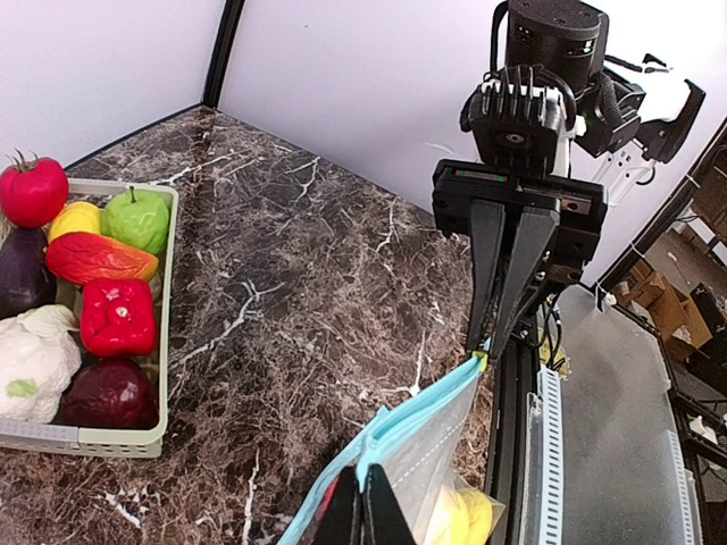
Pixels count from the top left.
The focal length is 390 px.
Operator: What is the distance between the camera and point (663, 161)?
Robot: I'd say 38.6 centimetres.
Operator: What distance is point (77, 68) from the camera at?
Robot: The camera is 42.0 centimetres from point (77, 68).
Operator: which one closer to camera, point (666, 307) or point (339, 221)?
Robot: It looks like point (339, 221) is nearer.
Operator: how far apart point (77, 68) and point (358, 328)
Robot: 55.9 centimetres or so.
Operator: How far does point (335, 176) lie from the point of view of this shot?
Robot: 72.1 centimetres, roughly.
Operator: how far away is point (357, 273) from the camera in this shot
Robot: I'd say 55.1 centimetres.
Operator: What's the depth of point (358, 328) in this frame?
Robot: 47.8 centimetres.
